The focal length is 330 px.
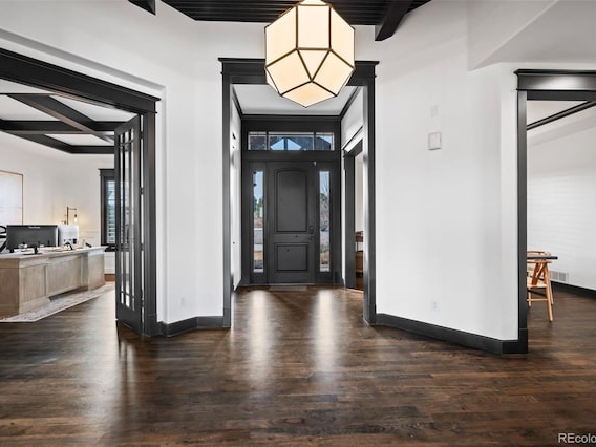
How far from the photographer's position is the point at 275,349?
3.22 meters

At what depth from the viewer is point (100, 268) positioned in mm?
6435

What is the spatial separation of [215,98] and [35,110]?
141 inches

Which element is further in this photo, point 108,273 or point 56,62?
point 108,273

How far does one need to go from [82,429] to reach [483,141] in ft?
13.0

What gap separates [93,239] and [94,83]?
21.1 feet

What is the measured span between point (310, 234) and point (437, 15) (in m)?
4.20

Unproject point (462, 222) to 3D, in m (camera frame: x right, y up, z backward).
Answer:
(1.68, 0.01, -3.43)

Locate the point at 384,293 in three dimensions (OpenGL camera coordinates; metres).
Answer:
(1.04, -0.84, -4.03)

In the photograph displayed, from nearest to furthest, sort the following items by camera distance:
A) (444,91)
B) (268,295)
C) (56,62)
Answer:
(56,62) → (444,91) → (268,295)

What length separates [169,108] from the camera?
3659mm

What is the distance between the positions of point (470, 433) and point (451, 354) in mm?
1265

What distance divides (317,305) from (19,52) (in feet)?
14.2

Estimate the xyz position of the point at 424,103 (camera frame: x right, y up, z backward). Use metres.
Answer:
(1.40, 1.33, -3.70)

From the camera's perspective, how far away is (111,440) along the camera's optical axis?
188 cm

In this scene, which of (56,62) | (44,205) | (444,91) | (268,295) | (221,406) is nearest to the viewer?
(221,406)

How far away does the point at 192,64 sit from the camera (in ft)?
12.5

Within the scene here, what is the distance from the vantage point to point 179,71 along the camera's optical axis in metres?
3.71

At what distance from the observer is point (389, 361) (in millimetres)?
2955

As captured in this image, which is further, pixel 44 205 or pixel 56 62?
pixel 44 205

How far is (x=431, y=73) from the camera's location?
3650 mm

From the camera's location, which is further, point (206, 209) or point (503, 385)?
point (206, 209)

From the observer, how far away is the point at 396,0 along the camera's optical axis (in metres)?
3.21
